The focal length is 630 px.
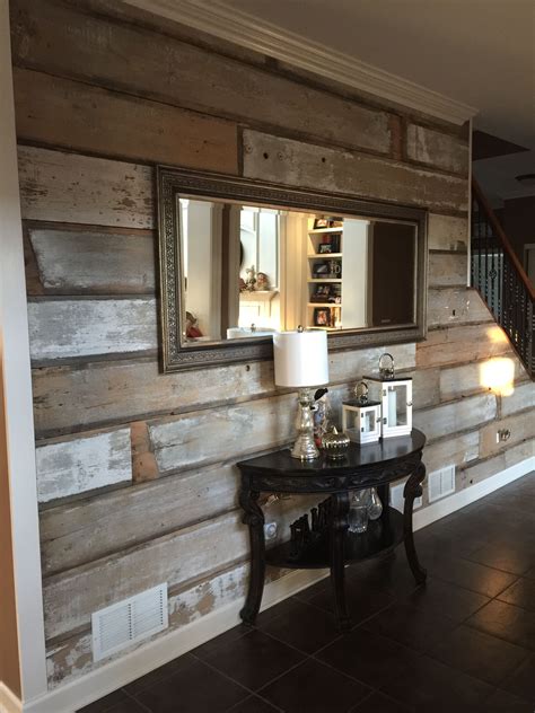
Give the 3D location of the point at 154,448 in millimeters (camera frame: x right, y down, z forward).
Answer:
(-450, 365, 2494)

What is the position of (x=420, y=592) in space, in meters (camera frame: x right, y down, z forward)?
(0.76, 1.17, 3.10)

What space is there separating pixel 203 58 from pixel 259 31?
31 cm

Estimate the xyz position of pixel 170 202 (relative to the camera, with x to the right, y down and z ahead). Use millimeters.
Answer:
(-379, -605, 2465)

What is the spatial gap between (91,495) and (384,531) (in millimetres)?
1508

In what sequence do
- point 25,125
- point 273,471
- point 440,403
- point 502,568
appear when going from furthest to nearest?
point 440,403, point 502,568, point 273,471, point 25,125

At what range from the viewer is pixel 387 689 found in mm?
2367

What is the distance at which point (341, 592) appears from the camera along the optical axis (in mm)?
2752

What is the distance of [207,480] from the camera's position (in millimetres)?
2682

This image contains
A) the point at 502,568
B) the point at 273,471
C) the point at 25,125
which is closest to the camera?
the point at 25,125

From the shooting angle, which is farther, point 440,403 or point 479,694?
point 440,403

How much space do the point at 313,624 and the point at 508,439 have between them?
8.40 ft

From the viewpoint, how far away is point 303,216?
302 centimetres

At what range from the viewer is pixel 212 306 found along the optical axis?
2.66 metres

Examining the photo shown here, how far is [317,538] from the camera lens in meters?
2.98

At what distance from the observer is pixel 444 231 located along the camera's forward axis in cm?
393

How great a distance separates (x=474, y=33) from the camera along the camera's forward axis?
110 inches

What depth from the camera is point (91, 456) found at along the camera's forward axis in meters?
2.30

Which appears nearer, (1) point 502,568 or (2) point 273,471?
(2) point 273,471

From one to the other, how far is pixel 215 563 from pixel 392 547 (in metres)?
0.84

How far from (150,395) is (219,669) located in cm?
113

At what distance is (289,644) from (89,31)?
8.28ft

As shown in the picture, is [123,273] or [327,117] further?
[327,117]
